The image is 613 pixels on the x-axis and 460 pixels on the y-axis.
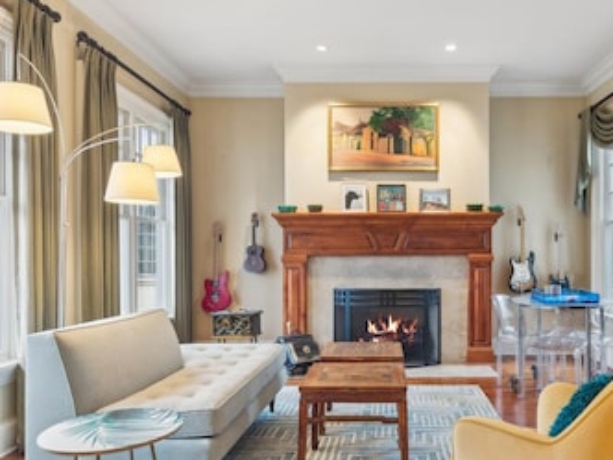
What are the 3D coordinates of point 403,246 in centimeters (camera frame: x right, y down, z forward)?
(104, 18, 564)

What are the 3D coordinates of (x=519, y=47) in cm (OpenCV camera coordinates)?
(204, -174, 499)

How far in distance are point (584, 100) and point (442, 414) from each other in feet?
13.7

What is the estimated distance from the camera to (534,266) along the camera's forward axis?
5.85 metres

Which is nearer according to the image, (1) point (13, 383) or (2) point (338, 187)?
(1) point (13, 383)

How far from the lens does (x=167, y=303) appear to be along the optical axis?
6.15m

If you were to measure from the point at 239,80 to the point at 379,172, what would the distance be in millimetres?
1984

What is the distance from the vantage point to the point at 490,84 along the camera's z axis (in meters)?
5.89

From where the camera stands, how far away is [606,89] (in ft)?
17.4

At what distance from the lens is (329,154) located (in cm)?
590

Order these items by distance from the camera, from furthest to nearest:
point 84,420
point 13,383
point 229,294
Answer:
point 229,294 > point 13,383 > point 84,420

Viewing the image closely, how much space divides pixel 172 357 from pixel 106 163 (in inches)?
69.5

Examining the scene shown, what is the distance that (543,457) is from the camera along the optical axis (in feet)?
4.92

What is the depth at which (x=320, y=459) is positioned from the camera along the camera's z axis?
3.05 metres

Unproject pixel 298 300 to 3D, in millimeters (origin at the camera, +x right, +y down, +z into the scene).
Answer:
(-54, 749, 5814)

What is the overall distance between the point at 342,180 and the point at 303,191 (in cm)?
43

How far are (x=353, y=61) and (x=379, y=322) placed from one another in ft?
8.91

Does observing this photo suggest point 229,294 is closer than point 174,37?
No

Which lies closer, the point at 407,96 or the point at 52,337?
the point at 52,337

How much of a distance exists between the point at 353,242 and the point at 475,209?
4.36ft

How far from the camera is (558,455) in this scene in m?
1.47

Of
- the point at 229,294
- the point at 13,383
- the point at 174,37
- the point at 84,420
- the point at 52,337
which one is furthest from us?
the point at 229,294

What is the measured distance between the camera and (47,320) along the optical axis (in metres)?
3.66
